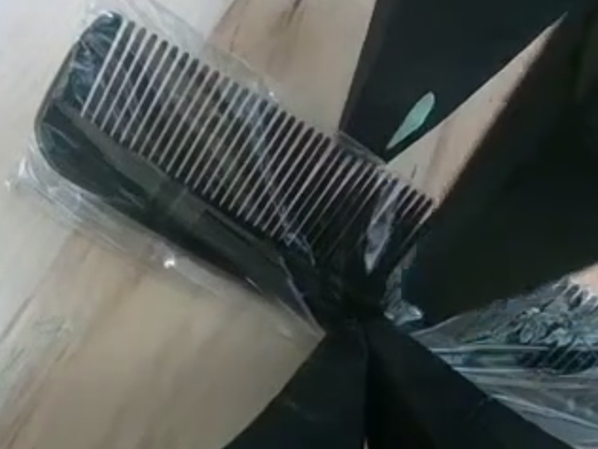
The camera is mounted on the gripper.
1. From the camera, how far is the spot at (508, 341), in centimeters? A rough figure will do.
11 centimeters
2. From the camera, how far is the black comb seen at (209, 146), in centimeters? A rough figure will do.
10 centimeters
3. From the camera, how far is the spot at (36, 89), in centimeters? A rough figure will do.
10 centimeters
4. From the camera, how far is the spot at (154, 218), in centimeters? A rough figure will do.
10 centimeters
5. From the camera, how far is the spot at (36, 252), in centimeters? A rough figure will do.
9 centimeters
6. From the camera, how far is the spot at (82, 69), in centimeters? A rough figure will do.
9 centimeters
